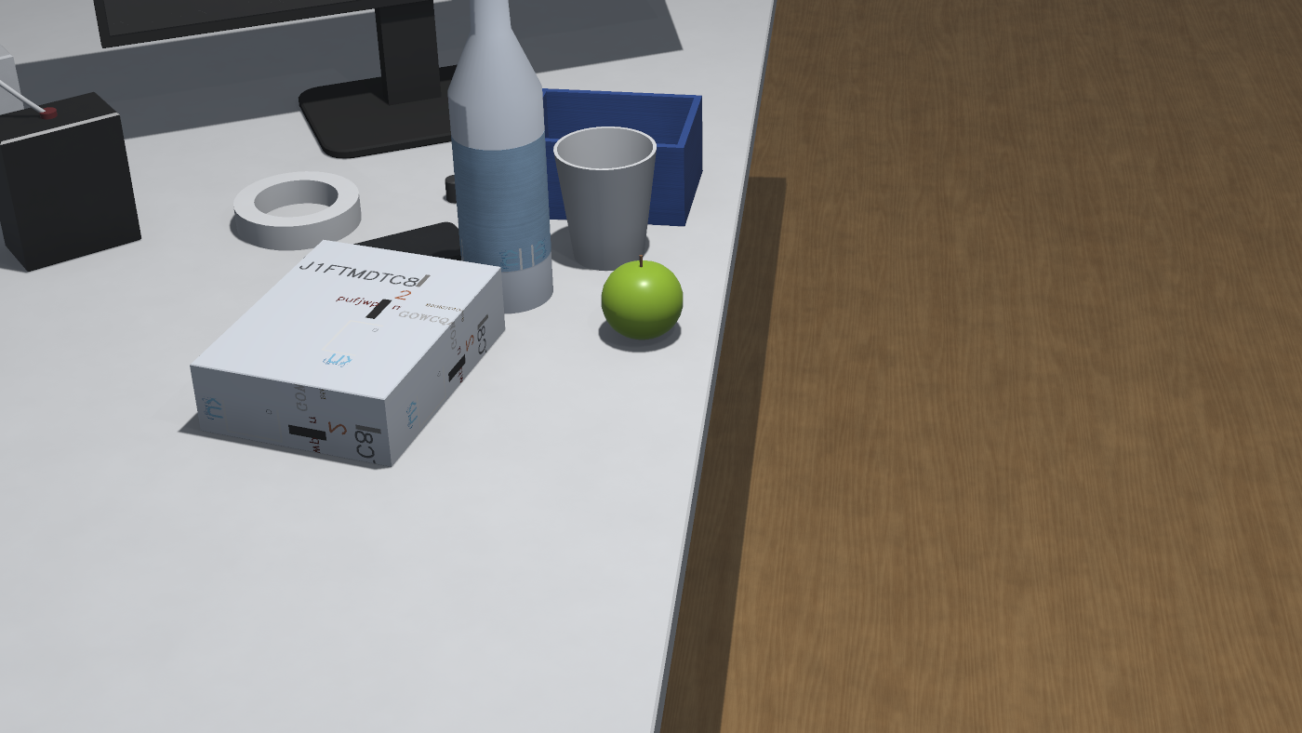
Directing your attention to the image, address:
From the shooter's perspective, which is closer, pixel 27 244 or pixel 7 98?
pixel 27 244

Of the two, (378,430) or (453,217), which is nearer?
(378,430)

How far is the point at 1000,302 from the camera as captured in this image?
11.264 feet

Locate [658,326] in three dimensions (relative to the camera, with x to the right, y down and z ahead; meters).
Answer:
(0.006, -0.032, 1.565)

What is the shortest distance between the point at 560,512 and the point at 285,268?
45.5 cm

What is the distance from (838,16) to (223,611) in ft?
11.637

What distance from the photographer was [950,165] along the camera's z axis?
3916 millimetres

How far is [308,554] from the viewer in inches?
53.21

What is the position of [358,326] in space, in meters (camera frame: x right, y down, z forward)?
(-0.225, -0.031, 1.502)

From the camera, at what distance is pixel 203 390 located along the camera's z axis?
1.467m

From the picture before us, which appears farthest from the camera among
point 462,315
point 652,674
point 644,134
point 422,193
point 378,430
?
point 422,193

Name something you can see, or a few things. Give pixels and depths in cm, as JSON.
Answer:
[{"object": "monitor", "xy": [333, 109], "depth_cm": 198.3}, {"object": "cup", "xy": [606, 194], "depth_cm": 164.6}]

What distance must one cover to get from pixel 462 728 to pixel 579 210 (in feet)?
1.938

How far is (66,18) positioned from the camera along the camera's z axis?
224.8 cm

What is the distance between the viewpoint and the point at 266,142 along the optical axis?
6.366ft

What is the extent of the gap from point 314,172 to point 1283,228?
236.3cm

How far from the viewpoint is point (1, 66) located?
6.253 feet

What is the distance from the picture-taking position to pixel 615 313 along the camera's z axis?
156.4cm
